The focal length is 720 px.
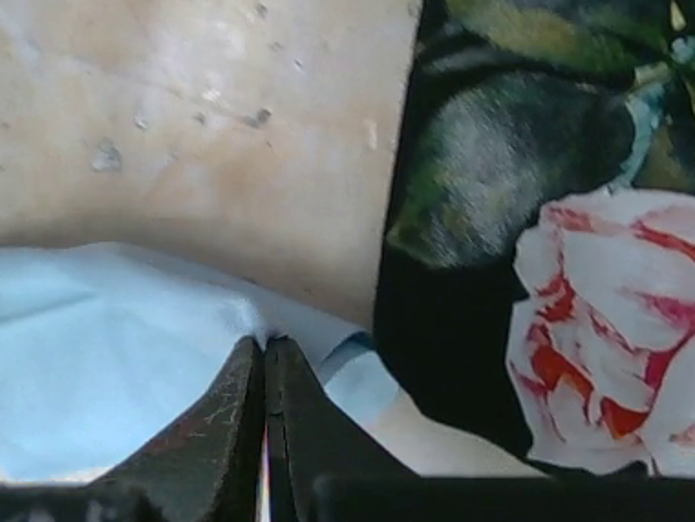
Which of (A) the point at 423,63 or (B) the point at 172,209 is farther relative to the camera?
(B) the point at 172,209

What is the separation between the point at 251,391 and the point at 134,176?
0.082 metres

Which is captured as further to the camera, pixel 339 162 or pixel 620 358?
pixel 339 162

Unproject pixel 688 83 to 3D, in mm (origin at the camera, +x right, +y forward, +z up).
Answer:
(50, 108, 26)

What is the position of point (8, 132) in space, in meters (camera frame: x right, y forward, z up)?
(-0.089, 0.181, 0.034)

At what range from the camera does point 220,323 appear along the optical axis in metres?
0.157

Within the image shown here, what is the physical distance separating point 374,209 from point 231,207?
3.4 centimetres

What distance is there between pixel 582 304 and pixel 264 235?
72 mm

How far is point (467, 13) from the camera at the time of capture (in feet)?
0.396

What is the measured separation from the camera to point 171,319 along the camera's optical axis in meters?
0.165

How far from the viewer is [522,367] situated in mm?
129

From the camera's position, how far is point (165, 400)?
0.177m

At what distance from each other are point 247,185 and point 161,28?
0.041 meters

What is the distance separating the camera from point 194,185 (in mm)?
166

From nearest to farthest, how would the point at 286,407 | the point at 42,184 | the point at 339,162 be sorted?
the point at 286,407, the point at 339,162, the point at 42,184

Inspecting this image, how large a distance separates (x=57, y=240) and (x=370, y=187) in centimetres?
8.8

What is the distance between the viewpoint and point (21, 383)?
19.6 cm

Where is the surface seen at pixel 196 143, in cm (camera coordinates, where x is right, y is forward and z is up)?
(-3.5, 16.4, 2.7)

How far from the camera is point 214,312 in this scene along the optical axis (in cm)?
15.7

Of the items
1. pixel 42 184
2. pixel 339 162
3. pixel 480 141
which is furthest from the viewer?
pixel 42 184

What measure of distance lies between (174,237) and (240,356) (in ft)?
0.177

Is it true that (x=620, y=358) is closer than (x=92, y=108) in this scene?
Yes

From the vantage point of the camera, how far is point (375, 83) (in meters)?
0.146
